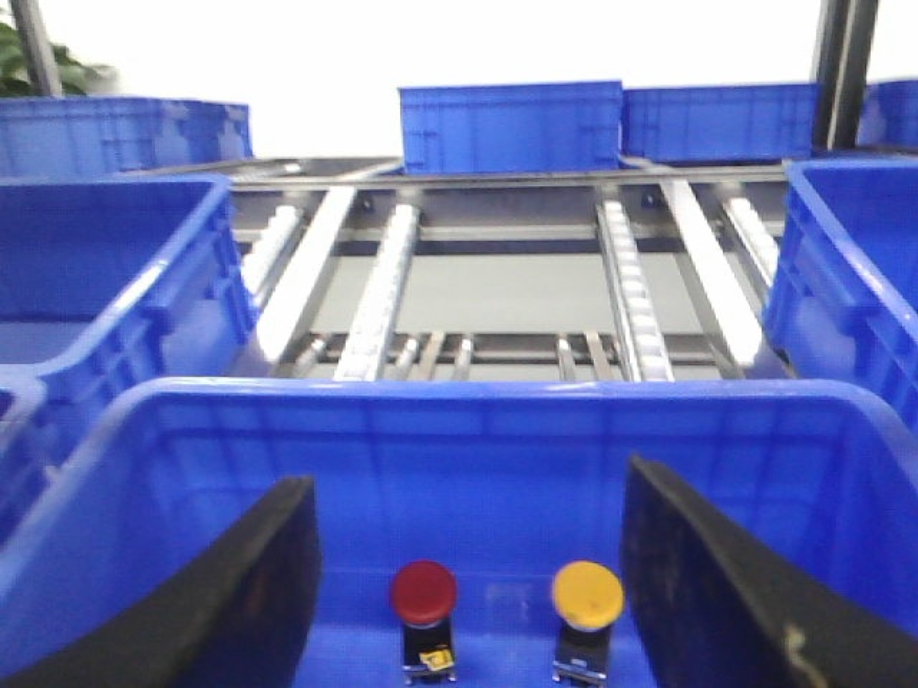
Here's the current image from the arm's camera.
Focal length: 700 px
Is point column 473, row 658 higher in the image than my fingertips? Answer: no
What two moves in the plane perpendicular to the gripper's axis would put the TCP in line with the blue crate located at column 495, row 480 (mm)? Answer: right by 20 mm; down by 171 mm
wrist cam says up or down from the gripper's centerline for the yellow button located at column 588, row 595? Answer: down
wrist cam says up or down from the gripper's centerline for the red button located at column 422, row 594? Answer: down
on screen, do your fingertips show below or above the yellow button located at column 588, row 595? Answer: above
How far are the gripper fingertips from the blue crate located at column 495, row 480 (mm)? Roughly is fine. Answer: 327 mm
